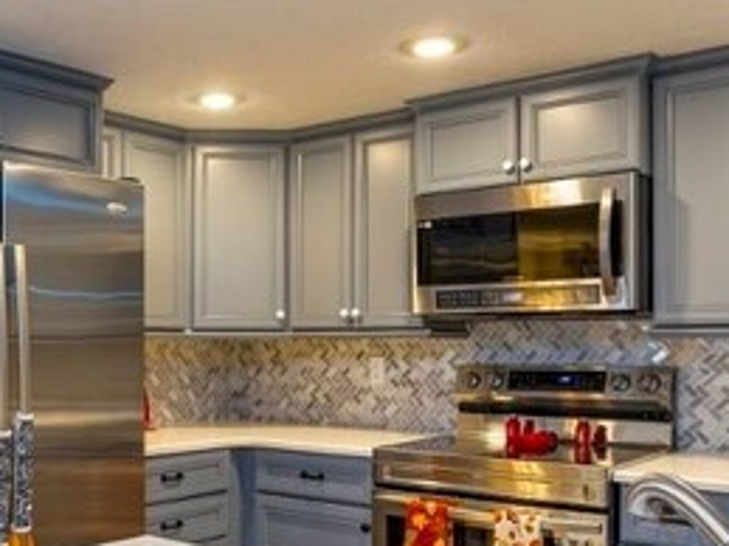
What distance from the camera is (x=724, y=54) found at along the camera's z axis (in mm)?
3385

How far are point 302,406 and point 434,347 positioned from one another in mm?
750

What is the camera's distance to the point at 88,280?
302 cm

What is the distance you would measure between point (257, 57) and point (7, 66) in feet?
2.66

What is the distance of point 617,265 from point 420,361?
45.8 inches

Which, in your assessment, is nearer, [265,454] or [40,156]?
[40,156]

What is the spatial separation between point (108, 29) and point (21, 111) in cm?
47

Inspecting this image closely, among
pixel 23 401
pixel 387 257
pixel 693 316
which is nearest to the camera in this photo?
pixel 23 401

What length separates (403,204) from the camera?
404 cm

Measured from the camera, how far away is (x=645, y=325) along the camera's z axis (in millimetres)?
3673

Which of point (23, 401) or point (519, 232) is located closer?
point (23, 401)

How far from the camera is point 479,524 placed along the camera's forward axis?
3310 mm

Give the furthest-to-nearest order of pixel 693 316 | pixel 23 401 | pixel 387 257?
pixel 387 257 → pixel 693 316 → pixel 23 401

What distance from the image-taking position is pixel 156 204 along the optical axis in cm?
410

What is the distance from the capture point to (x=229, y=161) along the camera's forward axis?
4.31m

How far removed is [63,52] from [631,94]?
1.85 m

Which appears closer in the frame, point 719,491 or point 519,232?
point 719,491

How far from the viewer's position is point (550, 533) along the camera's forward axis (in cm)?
315

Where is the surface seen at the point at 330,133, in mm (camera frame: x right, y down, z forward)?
(-154, -575, 4245)

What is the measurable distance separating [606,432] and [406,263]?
97 cm

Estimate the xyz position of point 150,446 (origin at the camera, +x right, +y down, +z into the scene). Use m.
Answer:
(-0.81, 0.66, 3.69)

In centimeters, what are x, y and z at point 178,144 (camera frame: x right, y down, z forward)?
(-80, -54, 423)

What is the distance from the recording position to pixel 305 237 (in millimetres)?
4278
